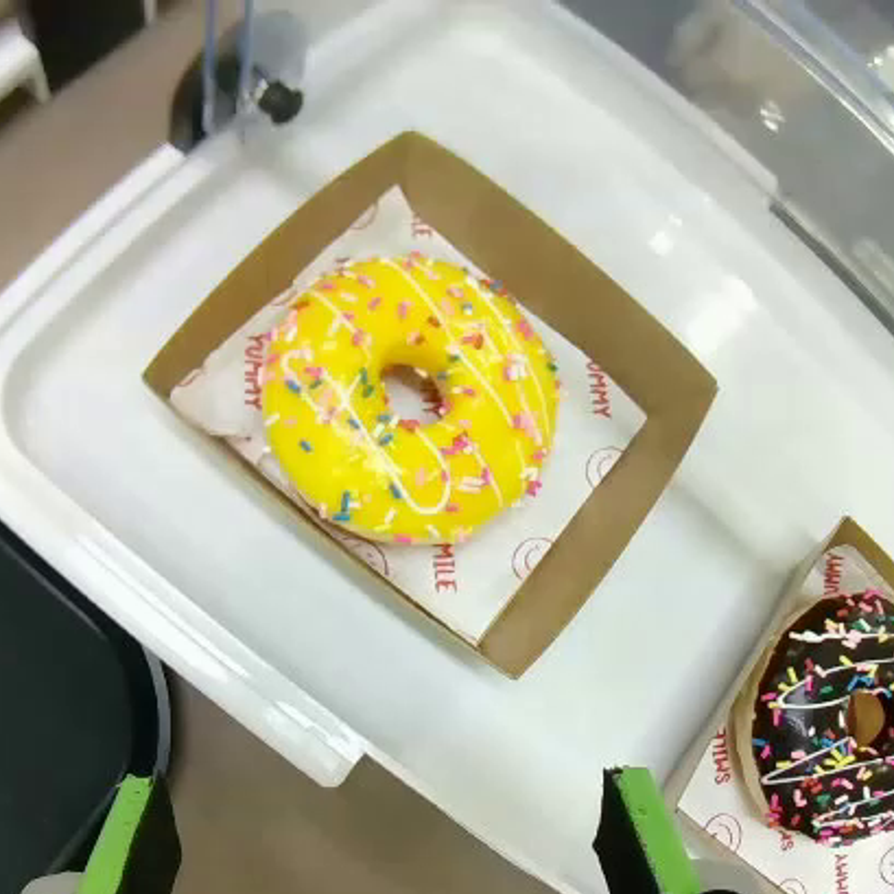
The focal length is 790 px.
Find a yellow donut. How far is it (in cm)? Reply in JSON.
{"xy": [396, 479], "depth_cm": 22.4}
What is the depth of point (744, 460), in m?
0.295
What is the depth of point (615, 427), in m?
0.275
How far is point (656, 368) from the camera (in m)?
0.265
